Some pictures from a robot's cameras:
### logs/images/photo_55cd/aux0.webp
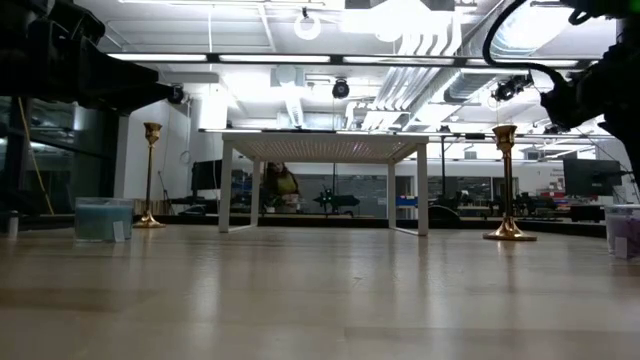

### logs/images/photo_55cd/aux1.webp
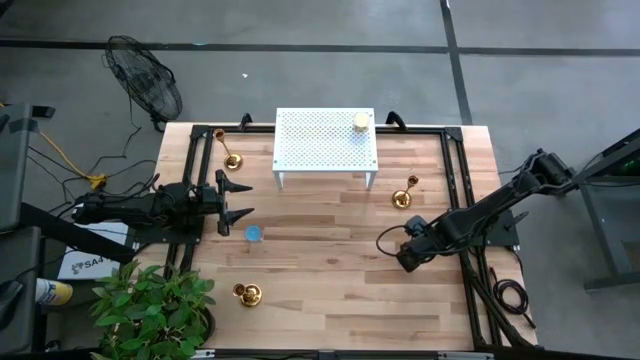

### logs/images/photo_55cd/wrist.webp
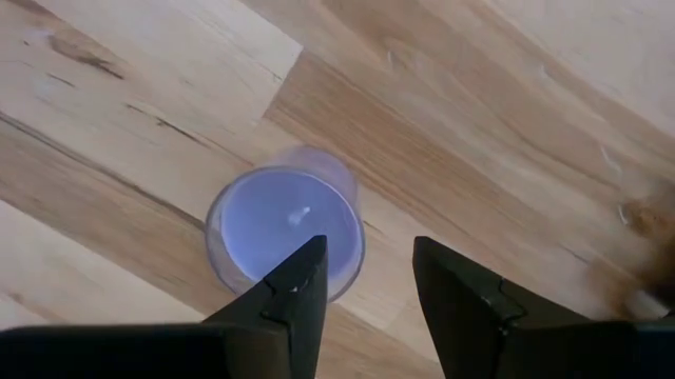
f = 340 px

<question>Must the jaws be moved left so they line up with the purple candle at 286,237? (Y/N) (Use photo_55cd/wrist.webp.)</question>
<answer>Y</answer>
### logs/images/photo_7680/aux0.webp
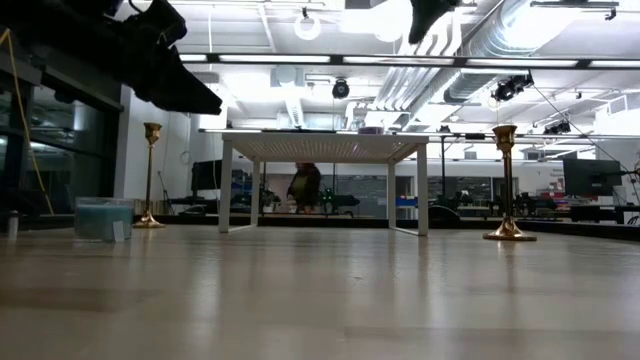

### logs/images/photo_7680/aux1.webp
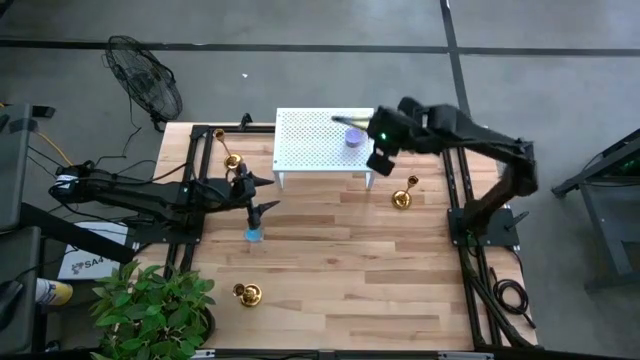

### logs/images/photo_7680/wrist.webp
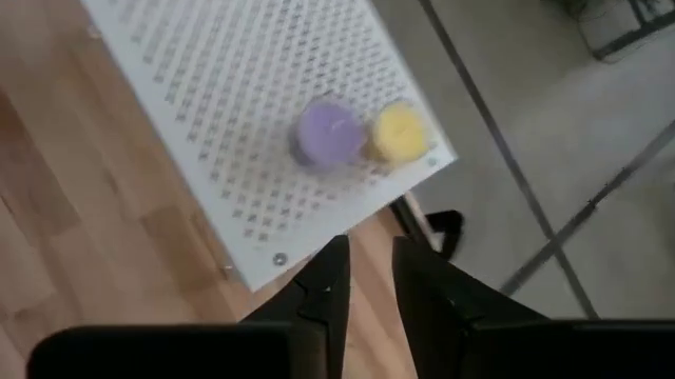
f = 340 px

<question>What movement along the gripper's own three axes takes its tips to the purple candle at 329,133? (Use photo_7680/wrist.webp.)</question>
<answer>22 mm left, 8 mm up and 157 mm forward</answer>
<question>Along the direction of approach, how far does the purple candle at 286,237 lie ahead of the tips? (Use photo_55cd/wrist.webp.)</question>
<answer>about 16 mm</answer>
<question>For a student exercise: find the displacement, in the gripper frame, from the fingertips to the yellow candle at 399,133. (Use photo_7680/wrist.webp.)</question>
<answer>33 mm right, 4 mm up and 179 mm forward</answer>
